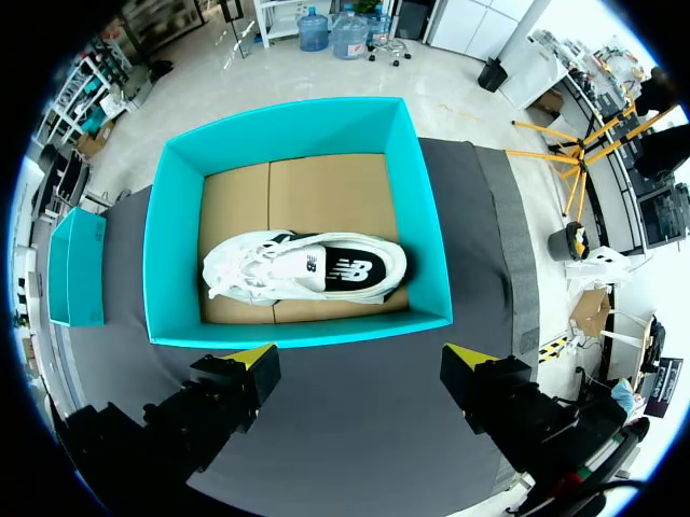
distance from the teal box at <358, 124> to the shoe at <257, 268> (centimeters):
25
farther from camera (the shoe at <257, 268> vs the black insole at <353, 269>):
black insole
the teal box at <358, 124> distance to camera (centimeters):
29
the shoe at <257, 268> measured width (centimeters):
7
